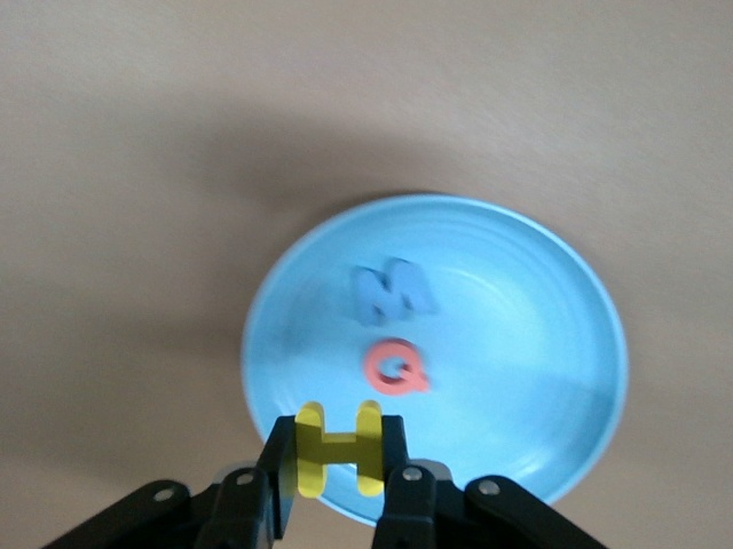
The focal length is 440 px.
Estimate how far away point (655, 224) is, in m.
0.222
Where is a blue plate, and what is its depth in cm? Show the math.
Location: (459, 280)
Endpoints: (260, 290), (626, 384)
Span in pixels = sqrt((626 - 260)**2 + (384 - 290)**2) = 378 px
Actual span ~ 18.9 cm
Depth = focal length * actual span / span in pixels = 440 * 18.9 / 378 = 22.0 cm
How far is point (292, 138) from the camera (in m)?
0.229
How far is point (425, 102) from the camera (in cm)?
21.8
